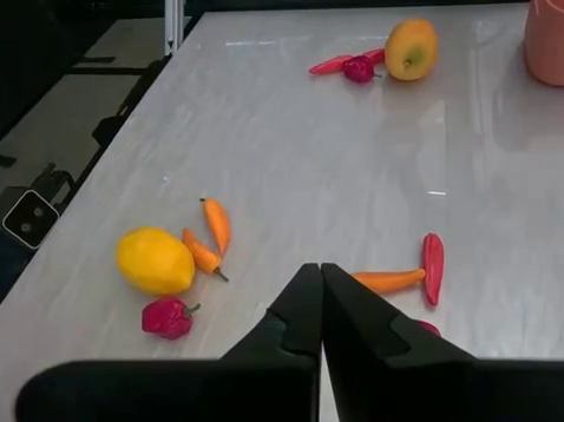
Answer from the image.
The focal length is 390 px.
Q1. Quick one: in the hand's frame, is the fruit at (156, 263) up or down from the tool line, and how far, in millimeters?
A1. Down 75 mm.

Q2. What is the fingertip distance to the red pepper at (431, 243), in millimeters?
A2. 209 mm.

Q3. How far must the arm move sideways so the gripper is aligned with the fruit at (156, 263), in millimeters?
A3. Left 103 mm.

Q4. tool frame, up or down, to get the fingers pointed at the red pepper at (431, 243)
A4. Down.

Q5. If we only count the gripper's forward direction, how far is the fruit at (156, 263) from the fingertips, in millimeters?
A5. 150 mm.

